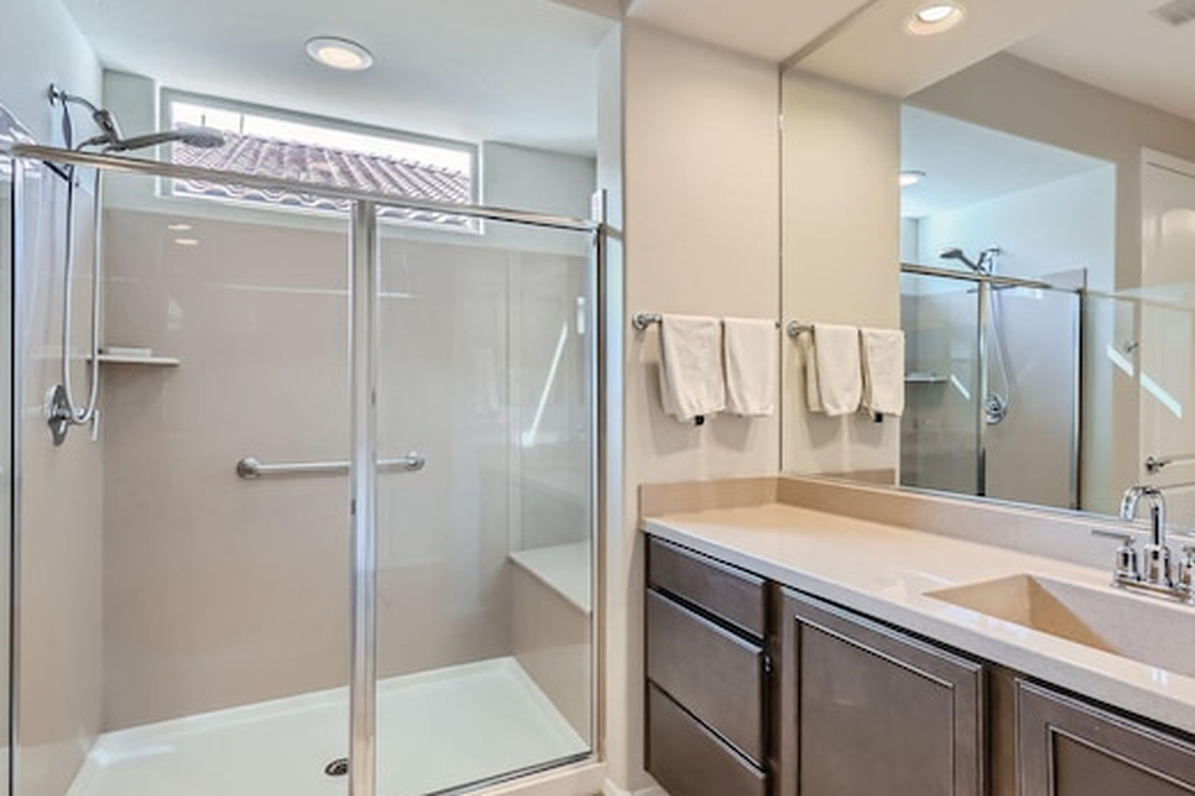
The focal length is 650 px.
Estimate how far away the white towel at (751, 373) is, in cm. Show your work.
Edge pixels: (751, 318), (751, 416)
Actual size ≈ 31.8 cm
Size in the image = 416 - 318 = 98 px
Depth = focal length × actual size / size in the image = 650 × 31.8 / 98 = 210.9 cm
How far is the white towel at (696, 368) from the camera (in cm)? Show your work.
Edge pixels: (688, 315), (695, 422)
Actual size ≈ 33.2 cm
Size in the image = √((695 - 688)² + (422 - 315)²) = 107 px
Depth = focal length × actual size / size in the image = 650 × 33.2 / 107 = 201.7 cm
